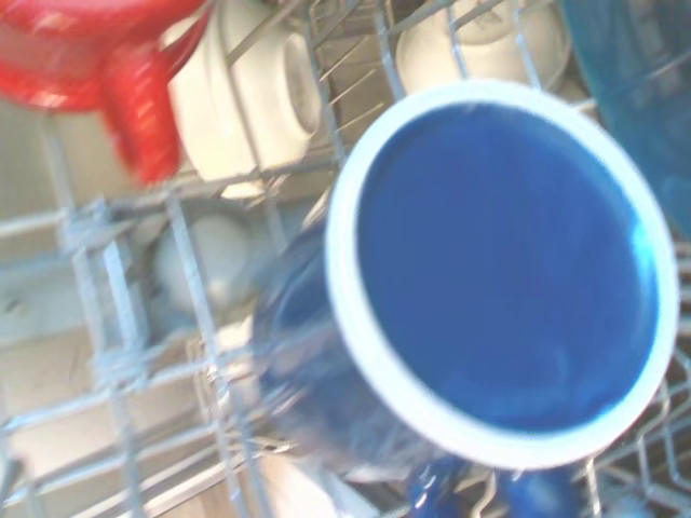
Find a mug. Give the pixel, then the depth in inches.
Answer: (503, 271), 5.7 inches
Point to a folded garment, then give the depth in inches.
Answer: Not in view.
